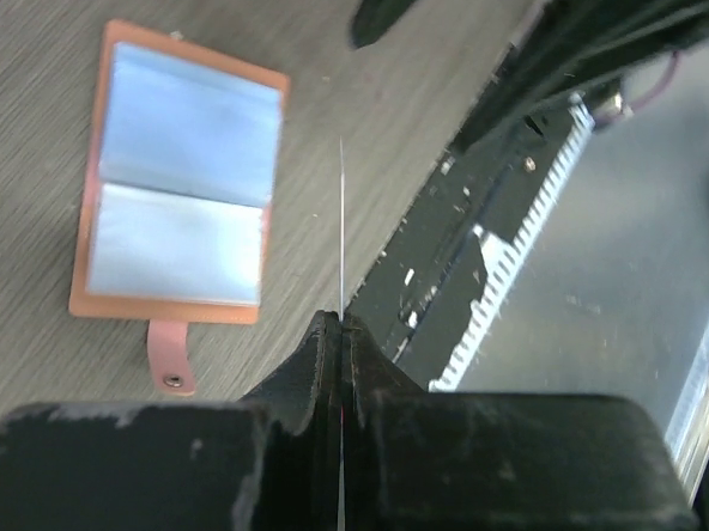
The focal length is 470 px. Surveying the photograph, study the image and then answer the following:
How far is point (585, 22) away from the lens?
0.370 feet

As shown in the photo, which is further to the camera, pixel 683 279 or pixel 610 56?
pixel 683 279

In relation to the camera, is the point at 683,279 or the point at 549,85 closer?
the point at 549,85

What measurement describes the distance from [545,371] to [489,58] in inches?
11.46

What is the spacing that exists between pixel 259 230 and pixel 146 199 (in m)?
0.07

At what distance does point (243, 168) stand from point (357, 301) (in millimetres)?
123

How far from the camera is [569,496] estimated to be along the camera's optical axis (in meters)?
0.03

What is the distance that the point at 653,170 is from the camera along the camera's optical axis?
20.79 inches

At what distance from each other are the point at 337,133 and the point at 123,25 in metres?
0.14

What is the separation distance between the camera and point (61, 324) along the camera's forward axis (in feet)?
0.81

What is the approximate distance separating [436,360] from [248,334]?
15.9 cm

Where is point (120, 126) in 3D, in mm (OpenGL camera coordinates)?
(-125, 75, -247)

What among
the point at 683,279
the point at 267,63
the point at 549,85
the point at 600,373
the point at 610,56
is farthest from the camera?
the point at 683,279

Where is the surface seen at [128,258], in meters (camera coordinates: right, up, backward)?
(-0.124, 0.004, -0.255)

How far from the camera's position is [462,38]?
37.1cm

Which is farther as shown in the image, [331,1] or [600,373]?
[600,373]

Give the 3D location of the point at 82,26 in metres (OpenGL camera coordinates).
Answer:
(-0.142, 0.125, -0.240)

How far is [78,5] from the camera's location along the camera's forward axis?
0.783 ft

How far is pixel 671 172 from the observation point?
548 mm

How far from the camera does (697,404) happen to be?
615mm

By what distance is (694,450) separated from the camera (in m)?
0.62

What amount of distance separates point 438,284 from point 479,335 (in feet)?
0.22

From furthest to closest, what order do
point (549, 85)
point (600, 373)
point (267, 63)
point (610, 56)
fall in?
point (600, 373) → point (267, 63) → point (610, 56) → point (549, 85)
